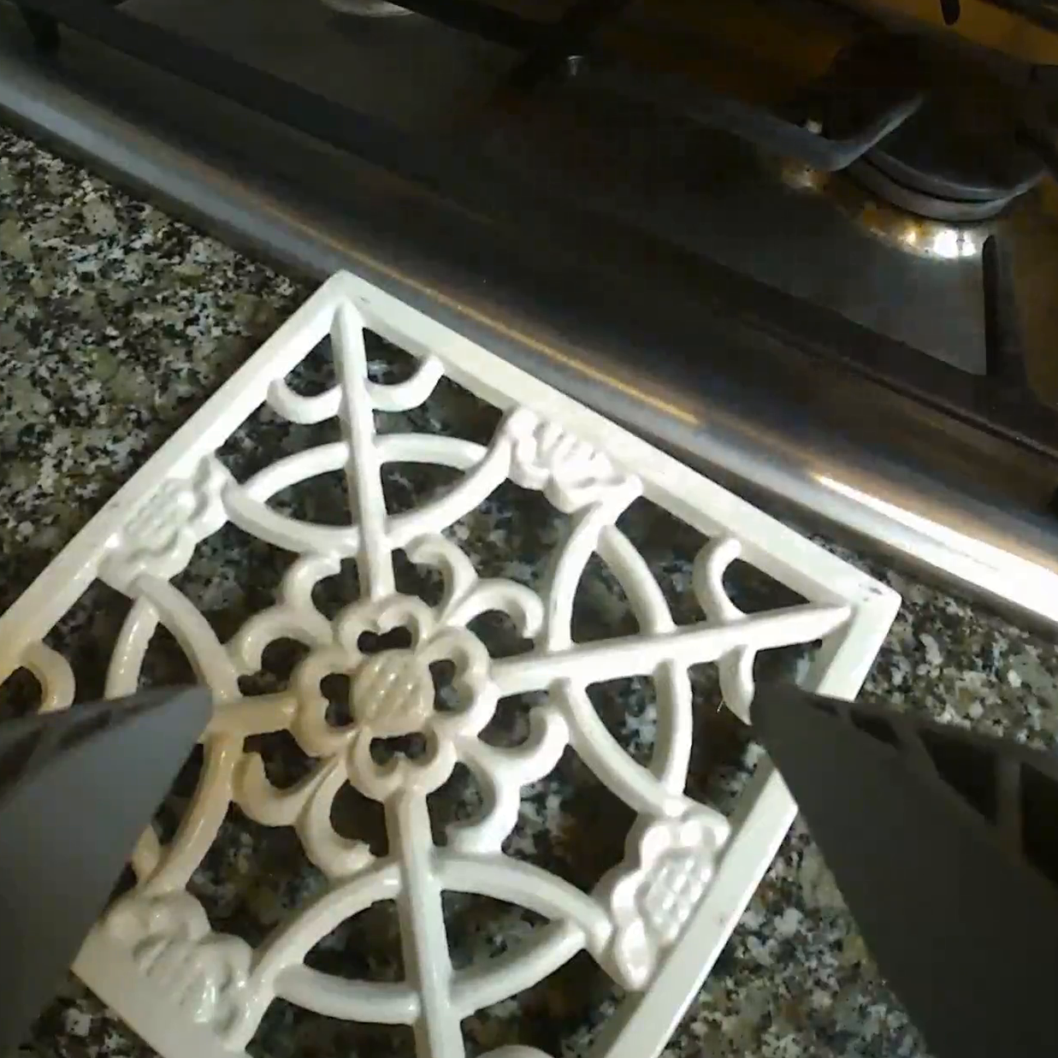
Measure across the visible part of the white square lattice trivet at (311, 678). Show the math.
Physical size ≈ 17.1 cm
Endpoints: (92, 520), (710, 966)
Size in the image = √((710 - 92)² + (966 - 520)²) = 762 px
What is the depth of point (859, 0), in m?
0.287
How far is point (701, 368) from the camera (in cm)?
23.3
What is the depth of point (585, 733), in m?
0.177
